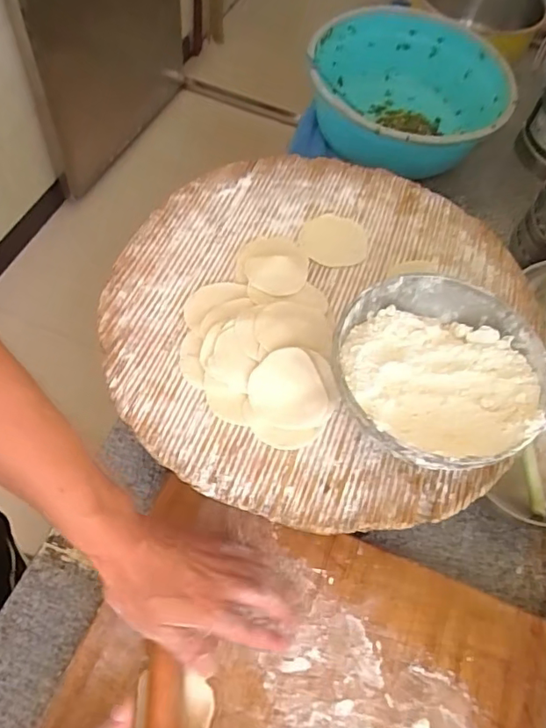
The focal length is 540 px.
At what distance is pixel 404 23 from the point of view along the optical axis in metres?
0.81

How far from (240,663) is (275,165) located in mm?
506

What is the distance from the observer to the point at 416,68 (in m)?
0.86

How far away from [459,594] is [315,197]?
1.417ft

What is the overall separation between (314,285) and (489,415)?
21.1cm

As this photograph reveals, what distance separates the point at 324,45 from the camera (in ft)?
2.63

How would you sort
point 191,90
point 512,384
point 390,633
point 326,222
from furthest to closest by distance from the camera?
1. point 191,90
2. point 326,222
3. point 390,633
4. point 512,384

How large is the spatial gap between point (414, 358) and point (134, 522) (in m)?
0.27

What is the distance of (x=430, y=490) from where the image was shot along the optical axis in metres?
0.46

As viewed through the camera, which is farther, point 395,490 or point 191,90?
point 191,90

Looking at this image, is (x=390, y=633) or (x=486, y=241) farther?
(x=486, y=241)

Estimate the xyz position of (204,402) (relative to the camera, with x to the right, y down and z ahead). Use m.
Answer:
(-0.061, 0.034, 0.476)

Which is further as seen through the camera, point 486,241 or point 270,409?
point 486,241

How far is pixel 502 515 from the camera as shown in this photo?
0.57 meters

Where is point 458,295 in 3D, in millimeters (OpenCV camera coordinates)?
(162, -60, 483)

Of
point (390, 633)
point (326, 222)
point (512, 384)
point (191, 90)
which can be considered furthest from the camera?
point (191, 90)

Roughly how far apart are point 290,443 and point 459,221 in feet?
1.09

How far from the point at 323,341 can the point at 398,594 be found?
0.24m

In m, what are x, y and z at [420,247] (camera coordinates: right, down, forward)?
(0.157, -0.124, 0.587)

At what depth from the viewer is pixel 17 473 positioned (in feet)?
1.27

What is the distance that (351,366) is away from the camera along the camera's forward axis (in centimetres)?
43.1

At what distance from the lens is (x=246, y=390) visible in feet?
1.57

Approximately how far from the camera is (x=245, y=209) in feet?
1.95
